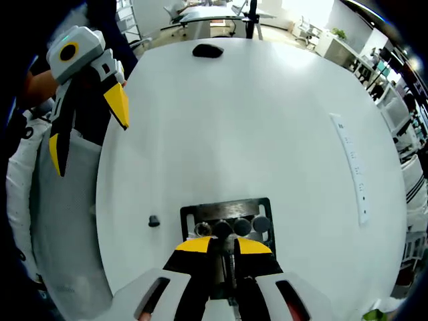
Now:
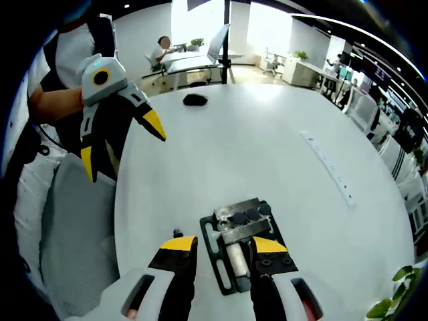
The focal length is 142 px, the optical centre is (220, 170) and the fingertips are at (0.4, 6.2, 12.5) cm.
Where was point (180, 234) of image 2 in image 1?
[157, 223]
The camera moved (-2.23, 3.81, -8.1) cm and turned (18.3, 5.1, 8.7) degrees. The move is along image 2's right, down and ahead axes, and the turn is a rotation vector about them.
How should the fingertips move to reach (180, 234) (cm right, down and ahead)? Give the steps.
In image 1: (157, 223)
Lens distortion: significant, but it mostly cancels in the depth
Corrected for the turn = (157, 223) rotated by (-18.3, -5.1, -8.7) degrees = (140, 302)
Parallax in y = 302 - 234 = 68 px
Pixels from centre = 302 - 170 = 132 px
Depth = (focal length · move down - pixels from centre · move ahead) / parallax = (142 · 3.81 - 132 · (-8.1)) / 68 = (541.02 - (-1069.2)) / 68 = 1610.22 / 68 = 23.7 cm
Right of the camera ≈ -7.3 cm
Down from the camera ≈ 11.7 cm
From the fingertips = (right, down, depth) - fingertips = (-7.3, 11.7, 23.7) - (0.4, 6.2, 12.5) = (-7.7, 5.5, 11.2) cm
If I closed now, would that point be between the fingertips? no
